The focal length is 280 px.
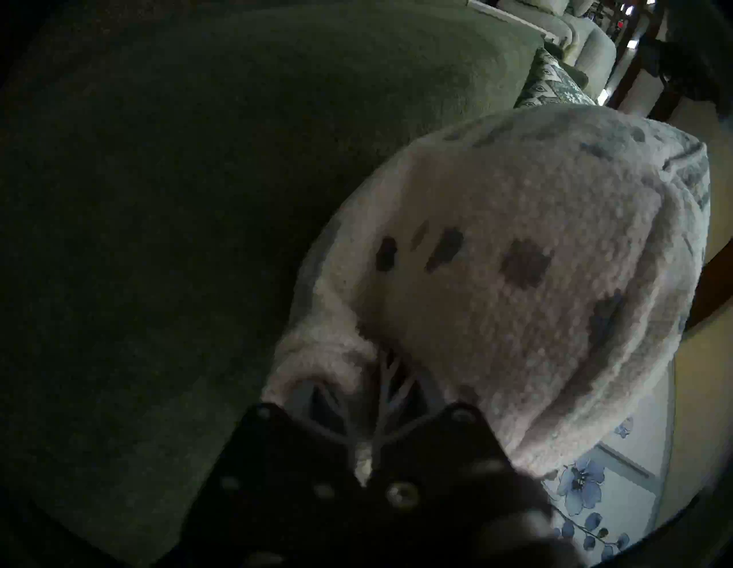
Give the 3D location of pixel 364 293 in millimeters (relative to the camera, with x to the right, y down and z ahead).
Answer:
(1, 5, 111)

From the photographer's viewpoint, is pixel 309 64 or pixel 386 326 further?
pixel 309 64

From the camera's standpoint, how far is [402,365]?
100mm

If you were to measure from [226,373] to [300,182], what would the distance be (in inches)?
3.95

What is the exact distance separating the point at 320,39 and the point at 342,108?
0.237 ft

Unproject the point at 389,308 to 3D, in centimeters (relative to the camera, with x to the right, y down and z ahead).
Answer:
(1.1, 1.0, 10.6)

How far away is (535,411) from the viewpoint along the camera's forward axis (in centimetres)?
8.3

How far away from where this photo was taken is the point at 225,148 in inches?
4.82

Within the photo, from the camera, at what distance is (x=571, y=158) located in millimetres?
83

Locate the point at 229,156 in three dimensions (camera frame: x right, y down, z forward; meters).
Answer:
(-0.061, -0.058, 0.123)

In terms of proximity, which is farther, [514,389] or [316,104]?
[316,104]

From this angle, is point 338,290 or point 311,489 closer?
point 311,489

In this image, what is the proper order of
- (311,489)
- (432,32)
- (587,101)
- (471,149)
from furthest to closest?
(587,101) → (432,32) → (471,149) → (311,489)

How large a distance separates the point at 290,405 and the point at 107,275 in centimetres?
8.1

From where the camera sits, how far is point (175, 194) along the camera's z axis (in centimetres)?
10.7

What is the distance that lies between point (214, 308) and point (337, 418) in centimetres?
7.3

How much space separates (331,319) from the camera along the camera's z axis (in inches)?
4.07

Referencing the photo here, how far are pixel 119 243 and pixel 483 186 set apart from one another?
135 millimetres

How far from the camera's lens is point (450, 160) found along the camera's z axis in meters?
0.105

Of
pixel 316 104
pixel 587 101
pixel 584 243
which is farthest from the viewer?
pixel 587 101

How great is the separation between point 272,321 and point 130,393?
6.7 centimetres

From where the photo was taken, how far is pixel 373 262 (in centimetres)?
11.6

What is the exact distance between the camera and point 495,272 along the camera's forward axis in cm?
8.8
